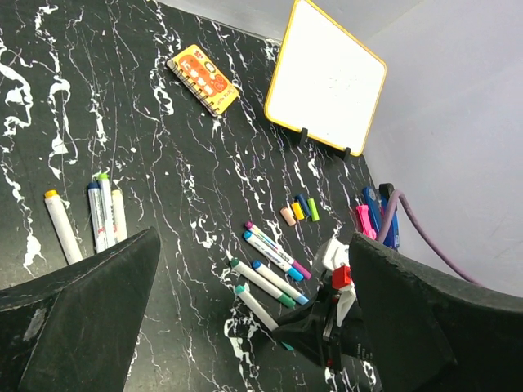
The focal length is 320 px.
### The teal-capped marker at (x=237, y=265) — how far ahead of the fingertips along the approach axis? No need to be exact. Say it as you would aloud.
Five inches

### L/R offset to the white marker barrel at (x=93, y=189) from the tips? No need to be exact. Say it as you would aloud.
Seven inches to the left

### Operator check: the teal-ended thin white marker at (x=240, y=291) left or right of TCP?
Left

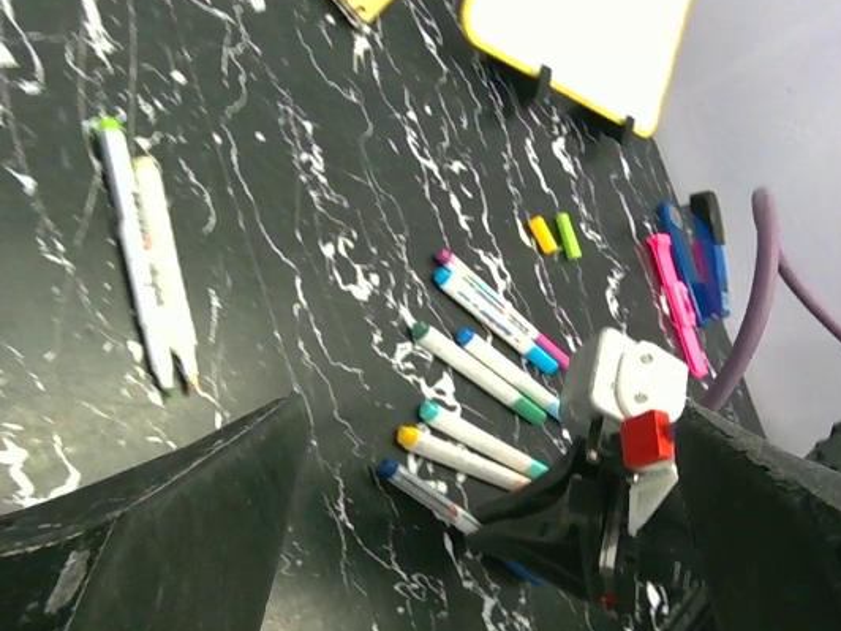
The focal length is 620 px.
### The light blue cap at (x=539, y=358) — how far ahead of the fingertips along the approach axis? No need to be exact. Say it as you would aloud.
Eight inches

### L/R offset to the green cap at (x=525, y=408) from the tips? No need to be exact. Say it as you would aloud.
One inch to the right

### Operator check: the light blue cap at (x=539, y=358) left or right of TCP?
Right

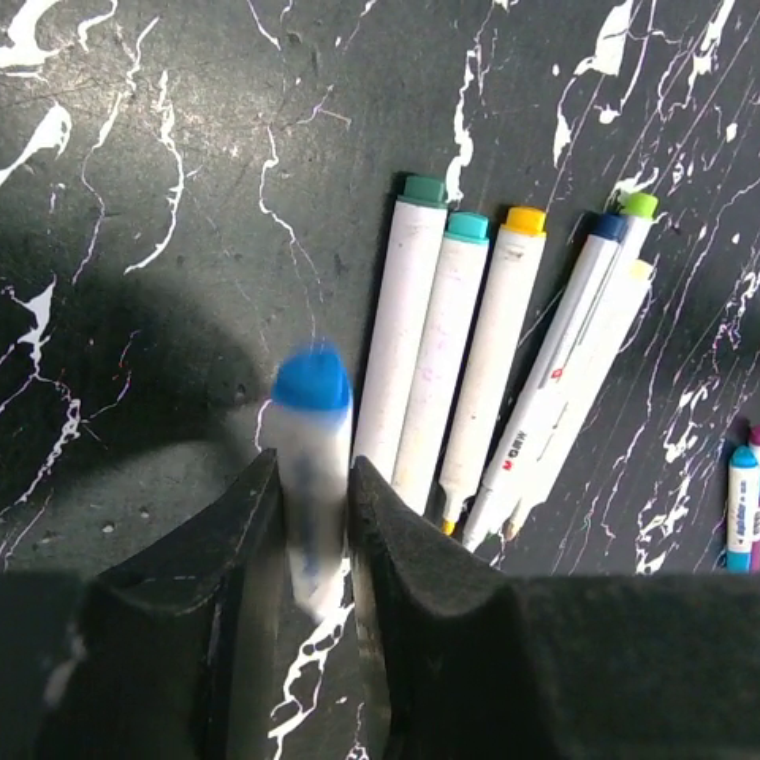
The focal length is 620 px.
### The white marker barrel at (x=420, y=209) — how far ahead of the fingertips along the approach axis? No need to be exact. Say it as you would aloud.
Two inches

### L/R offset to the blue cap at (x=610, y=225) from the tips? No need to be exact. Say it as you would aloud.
Four inches to the right

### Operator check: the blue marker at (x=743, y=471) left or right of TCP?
Right

